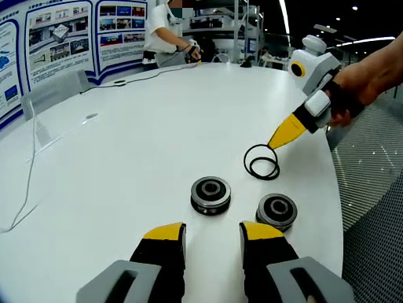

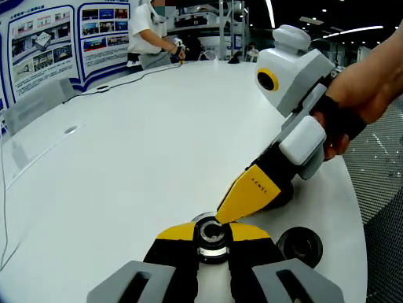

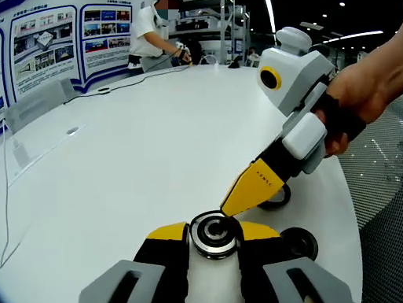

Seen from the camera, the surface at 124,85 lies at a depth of 81.6 cm.
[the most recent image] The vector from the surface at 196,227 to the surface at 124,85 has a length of 91.9 cm.
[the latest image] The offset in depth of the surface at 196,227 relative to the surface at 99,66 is -165.7 cm.
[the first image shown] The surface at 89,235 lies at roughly 13.6 cm from the camera.
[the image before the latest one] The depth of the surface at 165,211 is 16.1 cm.
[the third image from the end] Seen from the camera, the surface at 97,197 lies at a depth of 18.1 cm.
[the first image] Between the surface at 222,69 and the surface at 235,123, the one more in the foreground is the surface at 235,123.
